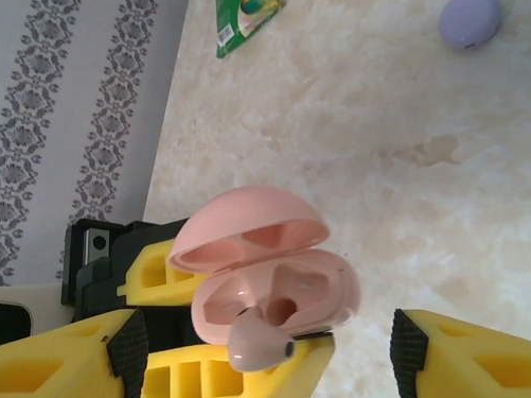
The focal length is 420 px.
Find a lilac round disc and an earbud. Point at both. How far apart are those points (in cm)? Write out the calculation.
Lilac round disc: at (471, 19), depth ≈ 33.8 cm
Earbud: at (259, 345), depth ≈ 10.0 cm
Offset in the image plane ≈ 23.7 cm
Depth offset = 33.8 − 10.0 = 23.8 cm
Distance = √(offset in the image plane² + depth offset²) = √(23.7² + 23.8²) = 33.6 cm
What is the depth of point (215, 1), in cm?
70.1
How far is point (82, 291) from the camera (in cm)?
15.3
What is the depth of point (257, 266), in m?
0.12
